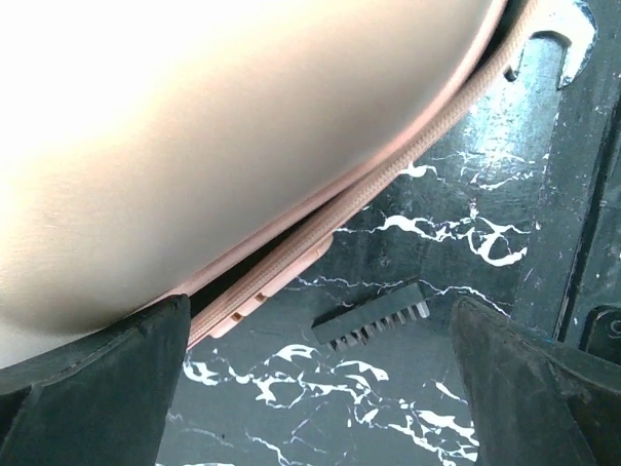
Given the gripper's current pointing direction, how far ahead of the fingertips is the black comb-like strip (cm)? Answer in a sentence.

Counting only the direction the gripper points, the black comb-like strip is ahead of the jaw tips by 6.9 cm.

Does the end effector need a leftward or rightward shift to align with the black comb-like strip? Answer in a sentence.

For alignment with the black comb-like strip, the direction of travel is right.

